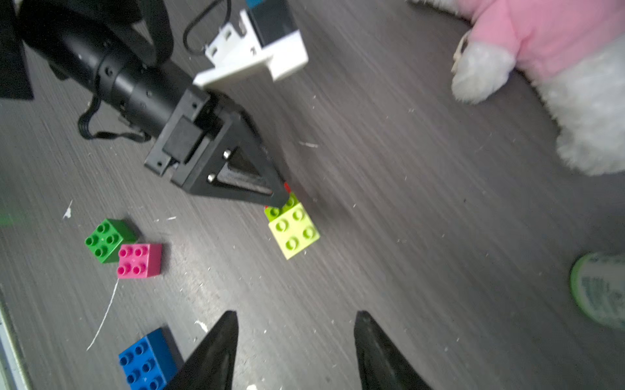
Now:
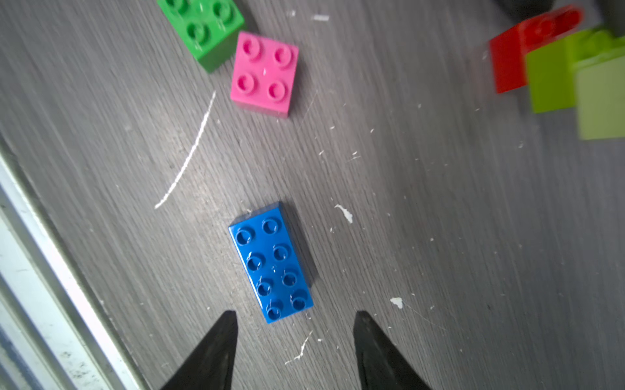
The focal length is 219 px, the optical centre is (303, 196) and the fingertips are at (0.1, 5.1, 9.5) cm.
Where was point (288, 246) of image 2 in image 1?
[153, 360]
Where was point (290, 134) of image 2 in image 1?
[162, 283]
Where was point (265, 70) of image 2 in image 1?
[133, 259]
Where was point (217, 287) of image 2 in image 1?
out of view
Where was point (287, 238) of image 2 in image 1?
[152, 355]
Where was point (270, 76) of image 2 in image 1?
[136, 262]
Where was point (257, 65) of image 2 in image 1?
[129, 259]
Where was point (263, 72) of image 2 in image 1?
[133, 261]
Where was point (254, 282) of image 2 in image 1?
out of view
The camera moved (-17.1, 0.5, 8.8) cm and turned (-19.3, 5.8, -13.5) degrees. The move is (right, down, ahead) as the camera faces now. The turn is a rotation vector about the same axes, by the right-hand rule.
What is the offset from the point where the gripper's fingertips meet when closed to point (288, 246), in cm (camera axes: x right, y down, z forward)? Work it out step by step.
Same point in image 1: (153, 360)
Lens distortion: small
With the camera's turn undone = (153, 360) rotated by (19.3, -5.8, 13.5) degrees = (120, 237)
Disparity in x = 120 - 288 = -168 px
Pixels from centre = 120 - 303 = -183 px
Depth = (focal length × move right - pixels from centre × move ahead) / disparity = (219 × (-17.1) - (-183) × 8.8) / (-168) = (-3744.9 - (-1610.4)) / (-168) = -2134.5 / (-168) = 12.7 cm
Right of the camera ≈ -0.9 cm
Down from the camera ≈ 2.7 cm
Offset = (right, down, depth) - fingertips = (-0.9, 2.7, 12.7) - (0.1, 5.1, 9.5) = (-1.0, -2.4, 3.2) cm
Would the fingertips close on that exact spot? no
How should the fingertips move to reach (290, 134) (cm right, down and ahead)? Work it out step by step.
Same point in image 1: (162, 283)
Lens distortion: small
With the camera's turn undone = (162, 283) rotated by (19.3, -5.8, 13.5) degrees = (128, 171)
Disparity in x = 128 - 290 = -162 px
Pixels from centre = 128 - 303 = -175 px
Depth = (focal length × move right - pixels from centre × move ahead) / disparity = (219 × (-17.1) - (-175) × 8.8) / (-162) = (-3744.9 - (-1540)) / (-162) = -2204.9 / (-162) = 13.6 cm
Right of the camera ≈ -0.8 cm
Down from the camera ≈ -3.6 cm
Offset = (right, down, depth) - fingertips = (-0.8, -3.6, 13.6) - (0.1, 5.1, 9.5) = (-0.9, -8.7, 4.1) cm
Would the fingertips close on that exact spot? no
